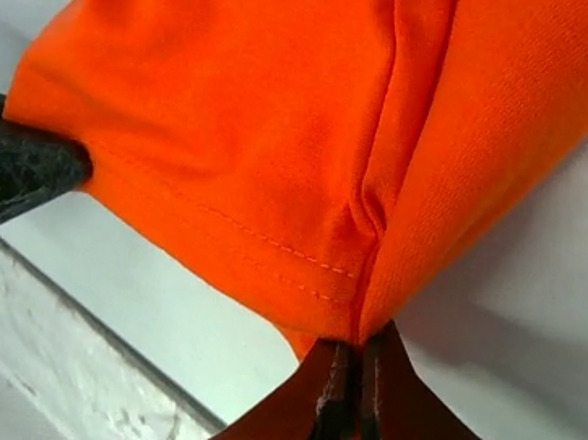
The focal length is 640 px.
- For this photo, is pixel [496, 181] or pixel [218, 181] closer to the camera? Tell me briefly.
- Looks like pixel [496, 181].
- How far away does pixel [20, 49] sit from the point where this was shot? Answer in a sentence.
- I'd say 23.9 centimetres.
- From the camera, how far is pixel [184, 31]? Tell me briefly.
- 15.2 centimetres.
